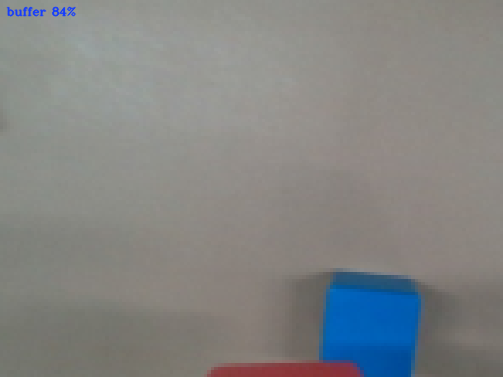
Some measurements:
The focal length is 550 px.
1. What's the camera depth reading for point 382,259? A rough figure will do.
0.32m
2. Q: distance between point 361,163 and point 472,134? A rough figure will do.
0.07m
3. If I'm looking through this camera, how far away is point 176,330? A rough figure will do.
0.35m
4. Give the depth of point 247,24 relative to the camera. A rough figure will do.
0.33m
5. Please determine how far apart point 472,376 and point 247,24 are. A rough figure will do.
0.25m
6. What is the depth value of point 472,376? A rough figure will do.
0.31m
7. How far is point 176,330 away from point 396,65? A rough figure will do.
0.21m
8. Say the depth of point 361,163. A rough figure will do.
0.32m
